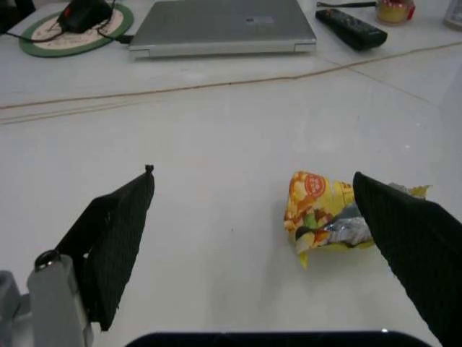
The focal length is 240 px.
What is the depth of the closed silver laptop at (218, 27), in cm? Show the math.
Real span ≈ 31.0 cm
Edge pixels: (137, 30), (309, 24)
Span in the image = √((309 − 137)² + (30 − 24)²) = 172 px
Depth = focal length × real span / span in the image = 240 × 31.0 / 172 = 43.3 cm
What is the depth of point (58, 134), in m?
0.299
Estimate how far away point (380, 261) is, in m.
0.195
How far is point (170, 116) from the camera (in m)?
0.311
